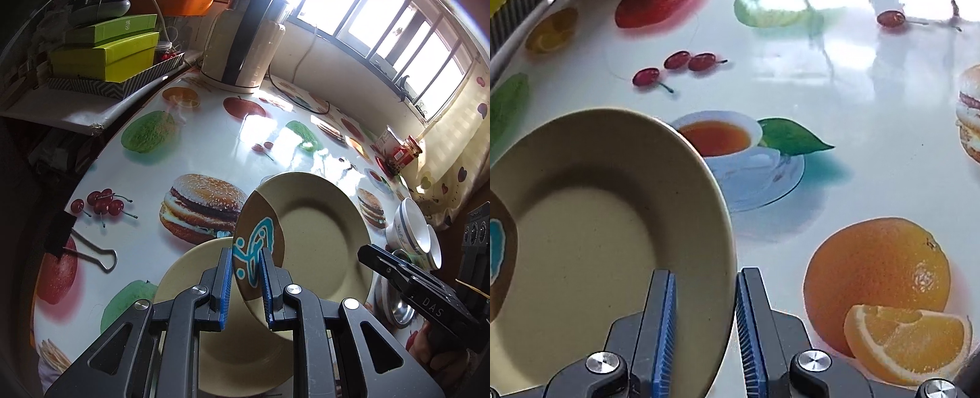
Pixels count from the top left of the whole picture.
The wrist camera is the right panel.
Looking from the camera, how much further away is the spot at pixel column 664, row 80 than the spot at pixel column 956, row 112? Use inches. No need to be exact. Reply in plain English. 3 inches more distance.
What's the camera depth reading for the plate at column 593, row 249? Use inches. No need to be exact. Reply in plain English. The depth is 6 inches.
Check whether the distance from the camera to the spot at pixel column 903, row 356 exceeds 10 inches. No
